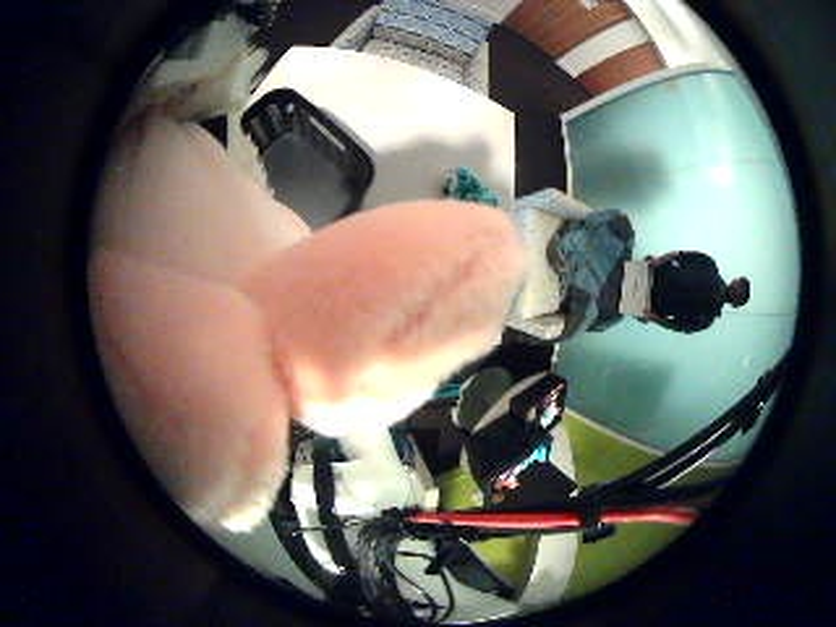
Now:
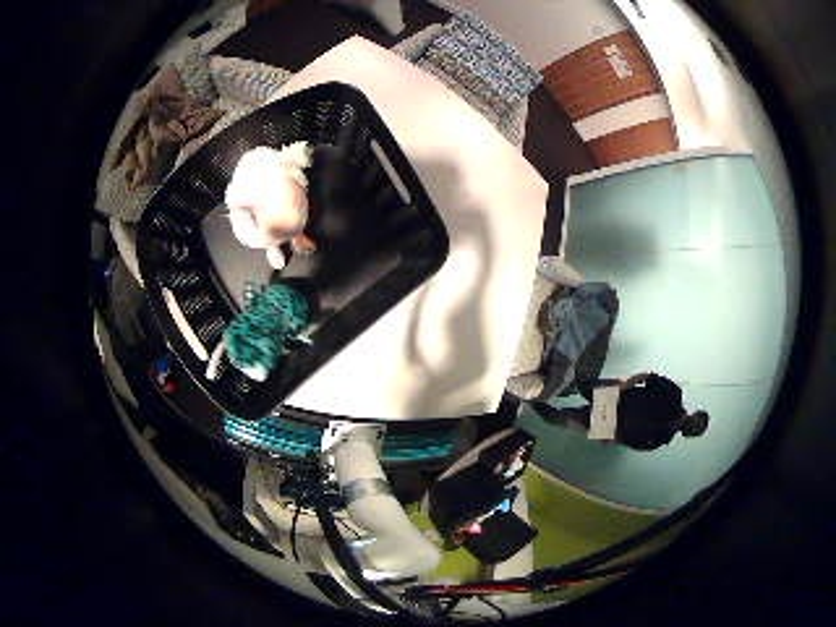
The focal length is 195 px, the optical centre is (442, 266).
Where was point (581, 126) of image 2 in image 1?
[565, 63]
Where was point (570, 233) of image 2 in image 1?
[577, 169]
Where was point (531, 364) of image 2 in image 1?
[550, 304]
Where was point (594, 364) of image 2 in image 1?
[615, 294]
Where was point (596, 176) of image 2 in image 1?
[590, 107]
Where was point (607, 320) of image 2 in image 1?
[622, 246]
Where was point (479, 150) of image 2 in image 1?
[423, 98]
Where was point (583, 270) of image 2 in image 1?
[596, 204]
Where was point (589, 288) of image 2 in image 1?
[598, 218]
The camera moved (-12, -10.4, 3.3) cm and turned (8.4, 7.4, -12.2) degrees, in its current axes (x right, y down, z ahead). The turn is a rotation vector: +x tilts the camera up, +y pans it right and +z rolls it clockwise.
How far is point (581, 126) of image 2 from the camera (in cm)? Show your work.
Match in image 1: (565, 63)
Lens distortion: too large to triangulate
Depth: about 304.9 cm
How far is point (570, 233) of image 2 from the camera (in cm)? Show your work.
Match in image 1: (577, 169)
Lens distortion: too large to triangulate
Depth: about 219.5 cm
